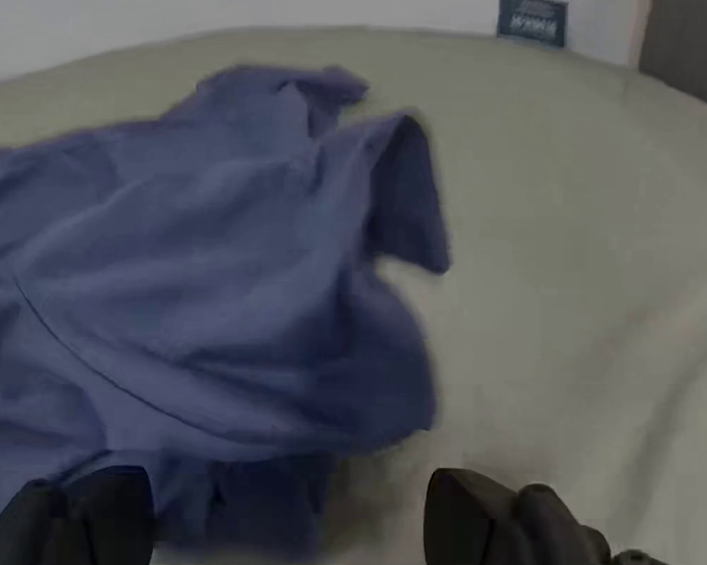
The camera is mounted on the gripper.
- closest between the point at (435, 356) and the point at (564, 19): The point at (435, 356).
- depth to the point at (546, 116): 37.6 centimeters.
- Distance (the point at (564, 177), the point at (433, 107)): 15.1 centimeters.
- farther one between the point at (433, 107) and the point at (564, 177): The point at (433, 107).
